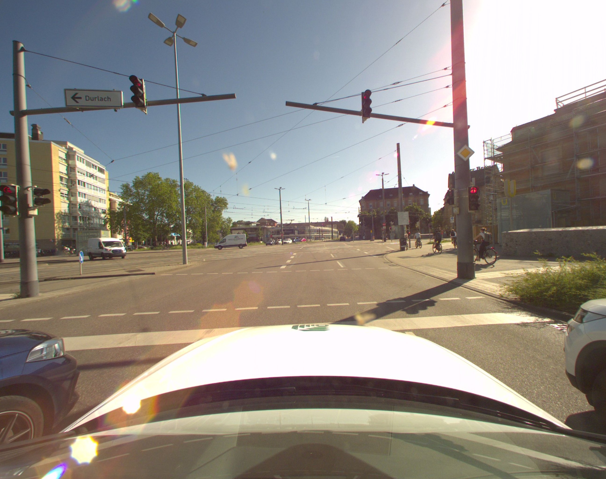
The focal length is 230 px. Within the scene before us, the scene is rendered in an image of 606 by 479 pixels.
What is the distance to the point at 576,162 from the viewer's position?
21.4 m

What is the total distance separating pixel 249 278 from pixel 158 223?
70.4 m

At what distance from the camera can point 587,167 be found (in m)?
21.1

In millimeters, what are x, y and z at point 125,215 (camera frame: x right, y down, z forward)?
(-43736, -5253, 54702)

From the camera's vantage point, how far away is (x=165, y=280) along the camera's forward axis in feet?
29.3

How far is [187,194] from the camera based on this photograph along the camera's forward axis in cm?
6483

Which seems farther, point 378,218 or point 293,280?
point 378,218

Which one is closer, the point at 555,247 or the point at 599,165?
the point at 555,247

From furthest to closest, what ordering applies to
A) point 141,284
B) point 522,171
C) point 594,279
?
1. point 522,171
2. point 141,284
3. point 594,279

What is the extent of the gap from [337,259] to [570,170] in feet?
81.8

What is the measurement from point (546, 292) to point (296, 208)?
27.2m

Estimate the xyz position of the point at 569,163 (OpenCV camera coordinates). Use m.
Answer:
(25.53, -7.13, 22.04)

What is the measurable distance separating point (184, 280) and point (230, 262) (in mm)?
7070

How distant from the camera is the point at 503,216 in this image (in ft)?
64.1

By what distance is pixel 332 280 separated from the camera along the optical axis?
325 inches

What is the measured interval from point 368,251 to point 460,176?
15.3 m

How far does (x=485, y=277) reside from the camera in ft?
25.6

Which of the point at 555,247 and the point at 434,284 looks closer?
the point at 434,284

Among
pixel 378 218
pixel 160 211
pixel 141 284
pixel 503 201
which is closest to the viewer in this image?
pixel 141 284

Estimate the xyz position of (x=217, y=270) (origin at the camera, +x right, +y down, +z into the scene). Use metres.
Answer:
(-4.70, 1.66, 11.85)

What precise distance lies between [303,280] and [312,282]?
54 centimetres

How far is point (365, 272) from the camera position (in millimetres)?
10248

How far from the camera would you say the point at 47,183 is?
150 ft
